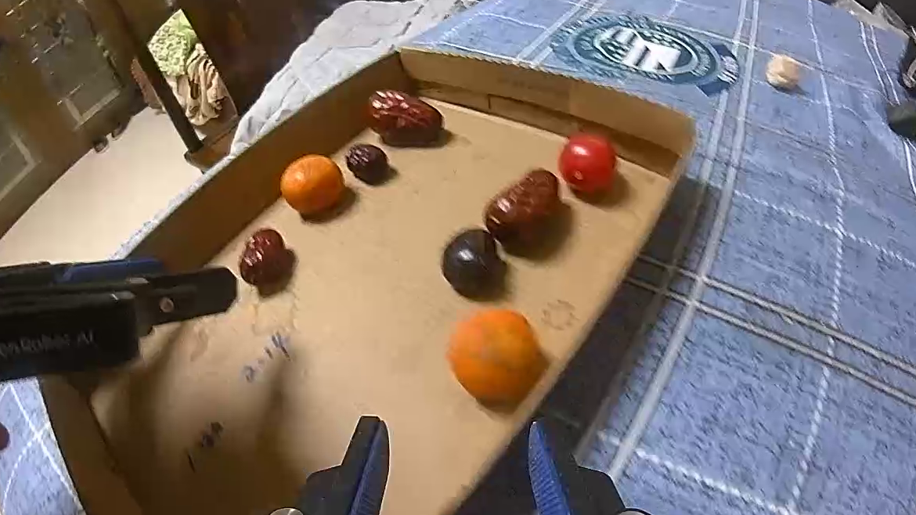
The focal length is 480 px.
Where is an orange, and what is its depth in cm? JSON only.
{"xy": [497, 364], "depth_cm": 15.6}
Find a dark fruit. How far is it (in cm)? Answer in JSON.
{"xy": [471, 261], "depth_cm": 18.9}
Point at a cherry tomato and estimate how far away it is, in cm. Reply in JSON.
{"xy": [589, 159], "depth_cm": 20.9}
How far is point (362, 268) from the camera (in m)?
0.217
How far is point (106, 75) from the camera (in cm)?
220.1
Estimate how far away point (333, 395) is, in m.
0.181
